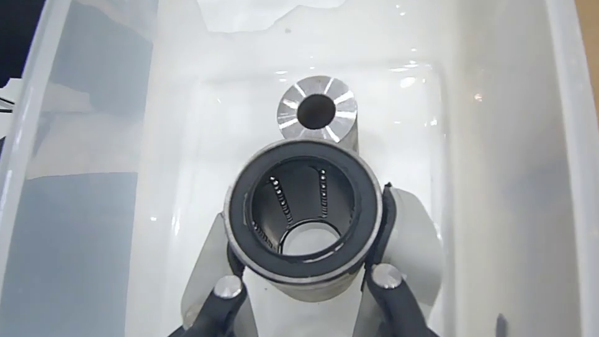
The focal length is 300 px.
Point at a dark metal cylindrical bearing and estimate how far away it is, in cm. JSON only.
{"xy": [320, 188], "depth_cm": 12.1}
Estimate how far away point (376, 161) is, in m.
0.180
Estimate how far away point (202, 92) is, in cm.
21.1
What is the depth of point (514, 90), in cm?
10.0
